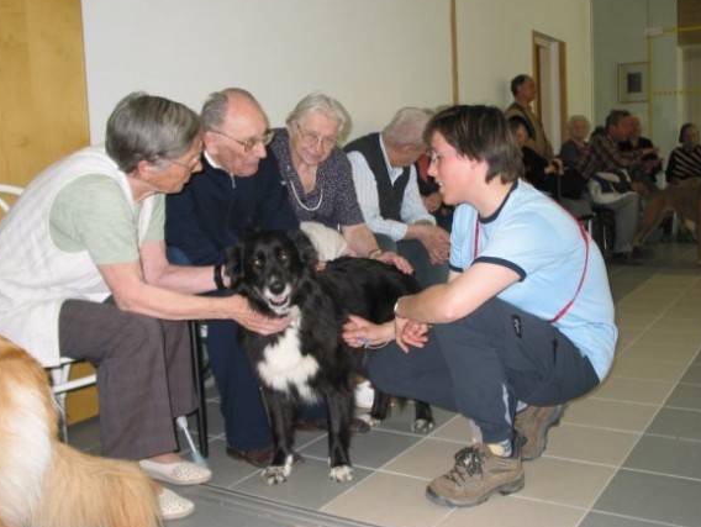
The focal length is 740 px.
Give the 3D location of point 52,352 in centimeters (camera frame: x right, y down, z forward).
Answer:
(-78, 23, 194)

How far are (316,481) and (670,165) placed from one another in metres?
7.67

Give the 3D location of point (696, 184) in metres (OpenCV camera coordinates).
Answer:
(3.19, -0.73, 6.78)

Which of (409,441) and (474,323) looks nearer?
(474,323)

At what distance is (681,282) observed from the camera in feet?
18.3

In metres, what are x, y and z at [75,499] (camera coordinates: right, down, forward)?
(-0.52, 0.45, 1.40)

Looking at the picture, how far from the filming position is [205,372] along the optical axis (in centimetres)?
298

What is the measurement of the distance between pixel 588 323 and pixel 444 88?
3.88 m

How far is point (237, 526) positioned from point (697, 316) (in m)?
3.37

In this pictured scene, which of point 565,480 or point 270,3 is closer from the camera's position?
point 565,480

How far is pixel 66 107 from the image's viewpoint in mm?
2766

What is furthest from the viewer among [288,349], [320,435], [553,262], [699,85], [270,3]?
[699,85]

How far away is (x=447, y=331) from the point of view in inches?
80.2

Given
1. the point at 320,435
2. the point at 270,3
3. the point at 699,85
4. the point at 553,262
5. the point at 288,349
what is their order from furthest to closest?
the point at 699,85 → the point at 270,3 → the point at 320,435 → the point at 288,349 → the point at 553,262

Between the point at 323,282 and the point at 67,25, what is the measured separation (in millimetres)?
1381

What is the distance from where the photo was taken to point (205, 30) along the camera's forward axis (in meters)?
3.37

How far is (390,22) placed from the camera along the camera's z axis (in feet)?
16.0

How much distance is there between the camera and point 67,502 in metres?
1.40

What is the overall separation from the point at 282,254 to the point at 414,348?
493mm

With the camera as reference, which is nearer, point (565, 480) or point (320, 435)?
point (565, 480)

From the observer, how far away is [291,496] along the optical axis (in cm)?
218

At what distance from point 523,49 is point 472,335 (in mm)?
5780

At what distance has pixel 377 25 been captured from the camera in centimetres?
472
